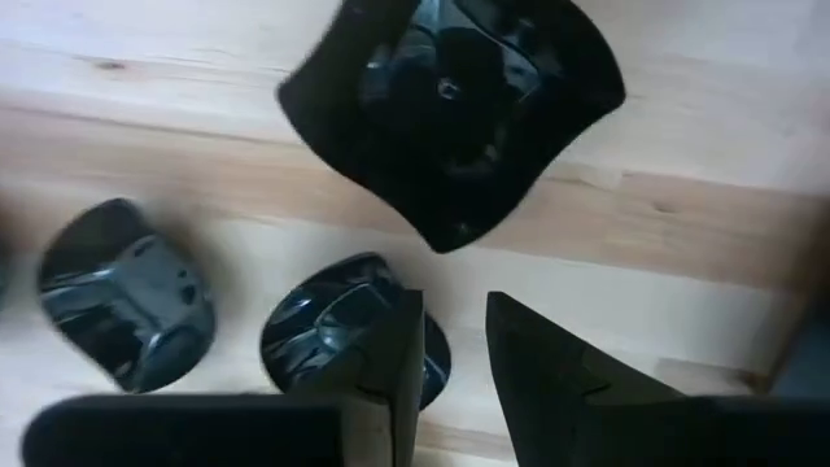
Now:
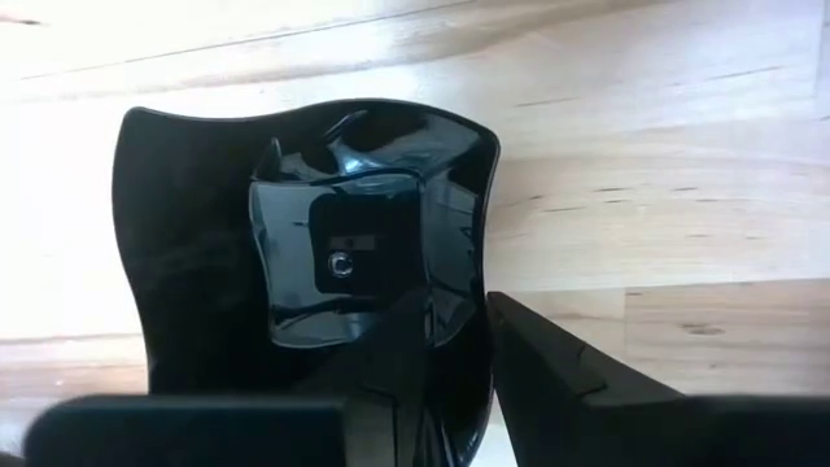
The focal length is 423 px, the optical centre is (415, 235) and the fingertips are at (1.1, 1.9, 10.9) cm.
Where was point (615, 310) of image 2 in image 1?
[609, 184]
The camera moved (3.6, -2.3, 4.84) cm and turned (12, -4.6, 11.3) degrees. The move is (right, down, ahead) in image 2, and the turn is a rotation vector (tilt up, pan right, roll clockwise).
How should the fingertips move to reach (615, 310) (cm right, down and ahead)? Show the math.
Match in image 1: (609, 184)
Lens distortion: small
Without the rotation = (609, 184) rotated by (-12, 4.6, -11.3) degrees = (643, 231)
Shift in y = 231 - 310 = -79 px
Pixels from centre = 231 - 235 = -4 px
Depth = (focal length * move down - pixels from centre * move ahead) / shift = (423 * (-2.3) - (-4) * 4.84) / (-79) = (-972.9 - (-19.36)) / (-79) = -953.54 / (-79) = 12.1 cm
Right of the camera = (x - centre x) * depth / focal length = (615 - 415) * 12.1 / 423 = 5.7 cm
Down from the camera = (y - centre y) * depth / focal length = (310 - 235) * 12.1 / 423 = 2.1 cm
Offset = (right, down, depth) - fingertips = (5.7, 2.1, 12.1) - (1.1, 1.9, 10.9) = (4.6, 0.2, 1.2) cm
Between the fingers? maybe
